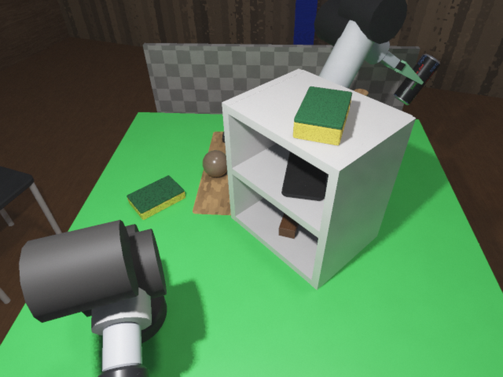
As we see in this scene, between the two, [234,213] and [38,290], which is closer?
[38,290]

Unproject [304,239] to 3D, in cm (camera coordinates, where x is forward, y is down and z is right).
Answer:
(75.2, 10.4, 10.9)

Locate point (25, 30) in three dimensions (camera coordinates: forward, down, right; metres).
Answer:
(3.771, -1.634, -2.331)

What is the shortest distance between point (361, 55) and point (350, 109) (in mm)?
290

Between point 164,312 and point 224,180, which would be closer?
point 164,312

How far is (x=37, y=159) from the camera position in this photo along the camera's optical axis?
254.5 cm

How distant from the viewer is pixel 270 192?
65.8cm

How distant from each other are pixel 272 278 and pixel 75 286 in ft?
1.34

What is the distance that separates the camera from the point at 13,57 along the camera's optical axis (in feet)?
12.20

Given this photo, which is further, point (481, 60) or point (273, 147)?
point (481, 60)

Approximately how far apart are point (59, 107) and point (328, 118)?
3.14 meters

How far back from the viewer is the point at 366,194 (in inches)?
23.72

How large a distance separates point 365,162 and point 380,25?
1.334 ft

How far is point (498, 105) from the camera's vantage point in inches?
117.09

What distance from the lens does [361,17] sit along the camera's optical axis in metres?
0.78

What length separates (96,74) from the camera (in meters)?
3.54

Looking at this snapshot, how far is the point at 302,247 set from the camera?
2.413ft
